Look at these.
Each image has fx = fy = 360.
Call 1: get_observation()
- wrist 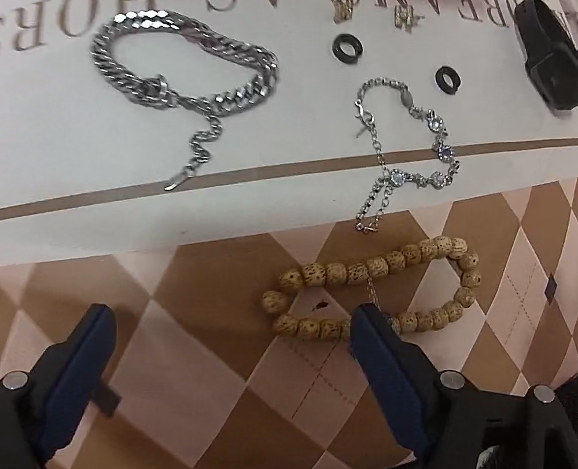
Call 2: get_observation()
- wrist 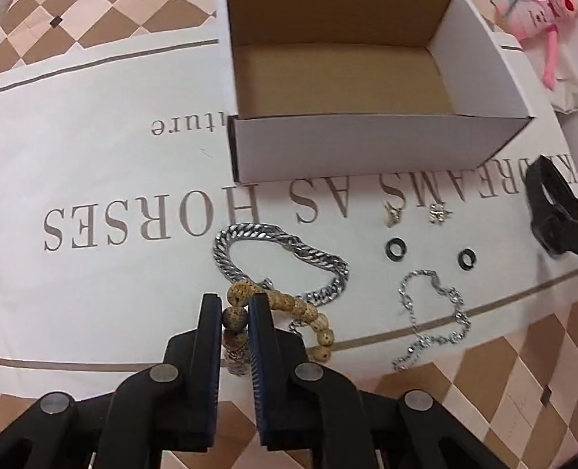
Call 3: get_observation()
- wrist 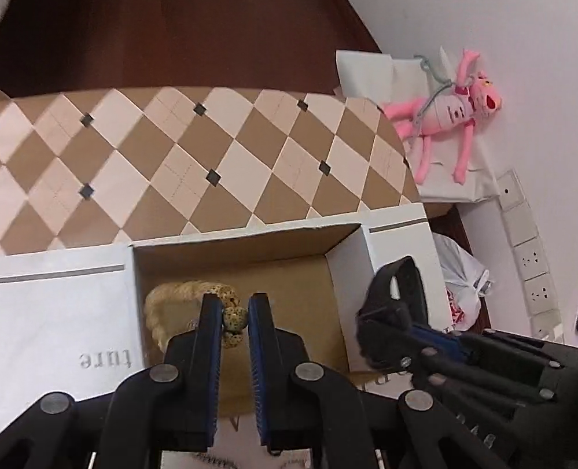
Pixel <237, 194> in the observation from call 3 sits 33 cm from the camera.
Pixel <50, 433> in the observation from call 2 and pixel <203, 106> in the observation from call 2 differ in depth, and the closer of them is pixel <50, 433> in the observation from call 2.
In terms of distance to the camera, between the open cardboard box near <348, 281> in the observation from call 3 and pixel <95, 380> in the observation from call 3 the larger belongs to the open cardboard box near <348, 281> in the observation from call 3.
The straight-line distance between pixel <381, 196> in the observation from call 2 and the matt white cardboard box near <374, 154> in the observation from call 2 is 4 cm.
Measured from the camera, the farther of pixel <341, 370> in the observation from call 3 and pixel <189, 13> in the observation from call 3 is pixel <189, 13> in the observation from call 3.
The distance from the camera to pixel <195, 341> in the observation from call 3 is 9 cm.
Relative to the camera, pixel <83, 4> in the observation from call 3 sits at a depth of 91 cm.
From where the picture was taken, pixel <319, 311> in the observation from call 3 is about 32 cm away.
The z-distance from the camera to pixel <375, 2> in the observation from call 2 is 21 cm.
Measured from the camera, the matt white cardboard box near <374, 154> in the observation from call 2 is 19 cm away.
